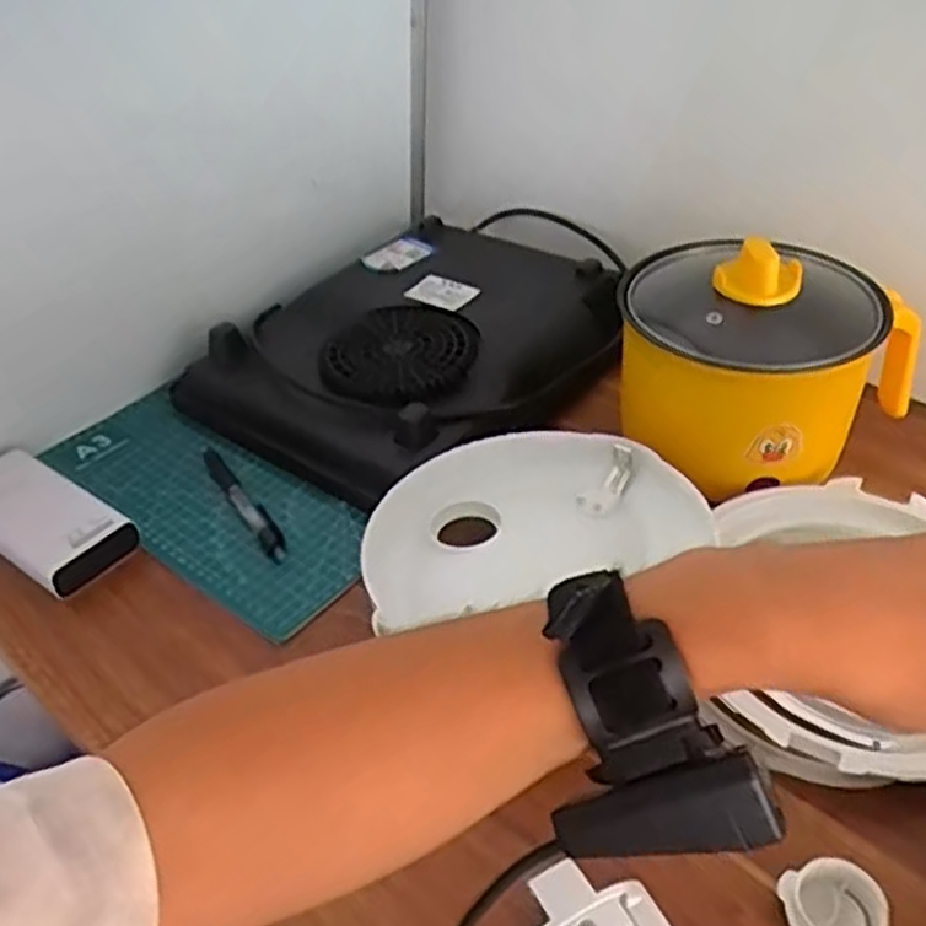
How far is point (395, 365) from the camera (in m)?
0.693
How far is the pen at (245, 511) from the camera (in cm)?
63.8
